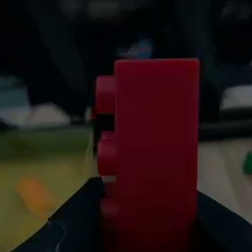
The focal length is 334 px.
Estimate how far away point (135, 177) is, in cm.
7.8
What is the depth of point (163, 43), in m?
0.156
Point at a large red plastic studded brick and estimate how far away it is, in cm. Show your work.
Location: (153, 181)
Opposite edges: (115, 187), (196, 188)
Span in the image = √((196 − 115)² + (188 − 187)²) = 81 px
Actual span ≈ 1.9 cm
Distance = focal length × actual span / span in the image = 334 × 1.9 / 81 = 7.8 cm
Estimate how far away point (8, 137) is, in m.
0.569
